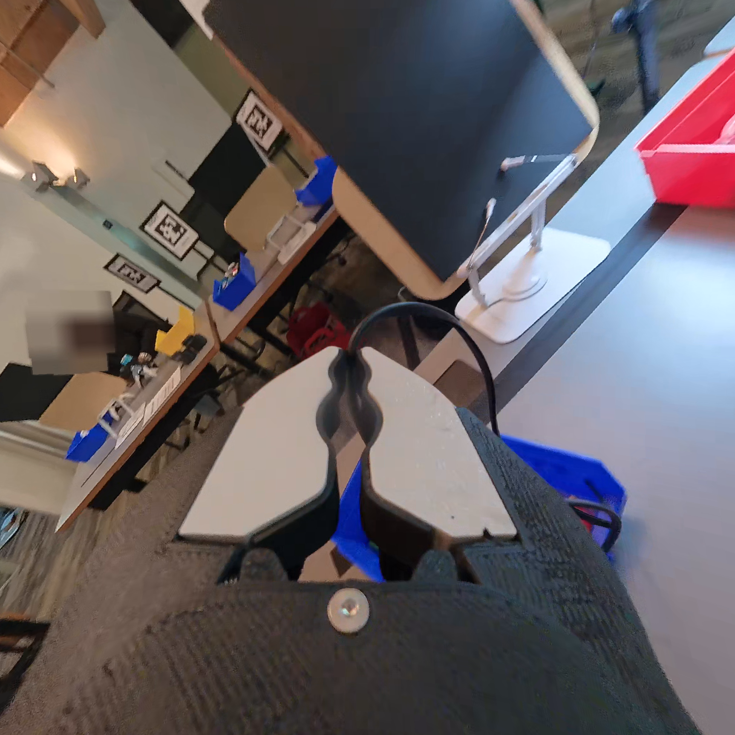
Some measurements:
From where this photo was taken, how far away is the blue bin at pixel (562, 471)?
Answer: about 387mm
I'd like the distance from the camera to the spot at (263, 30).
Answer: about 419mm
Please determine how far apart the blue bin at pixel (562, 471) and the spot at (1, 178) are.
Answer: about 4794mm
Distance from the spot at (187, 460) to the spot at (191, 322)?
Answer: about 2119mm
Please tell me the depth of the spot at (212, 247) as seen from the camera.
Answer: about 2505mm
Can you measure the spot at (690, 361) to the spot at (263, 30)?
Answer: about 645mm
From the camera, how far is the spot at (1, 178)?
Answer: about 3009mm
How far is the spot at (131, 442) from where the picture was taken?
Answer: about 1549mm
